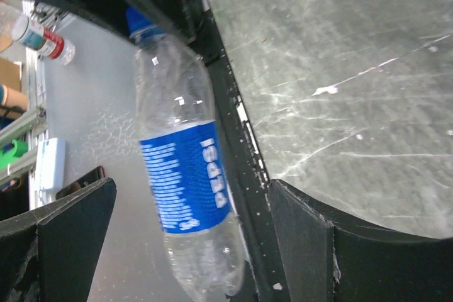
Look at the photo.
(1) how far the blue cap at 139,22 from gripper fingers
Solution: about 12.3 cm
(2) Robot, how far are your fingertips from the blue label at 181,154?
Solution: about 4.7 cm
